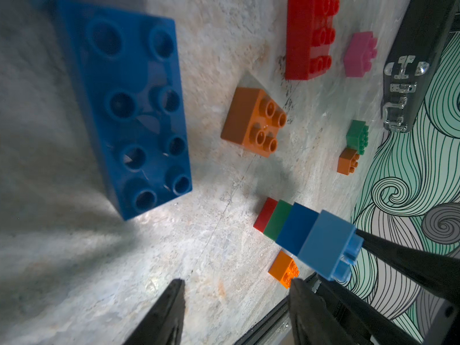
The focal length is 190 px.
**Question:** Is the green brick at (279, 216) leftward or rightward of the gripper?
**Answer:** right

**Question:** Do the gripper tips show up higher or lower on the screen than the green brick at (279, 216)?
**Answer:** lower

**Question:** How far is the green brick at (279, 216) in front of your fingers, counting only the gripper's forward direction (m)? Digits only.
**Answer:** 0.07

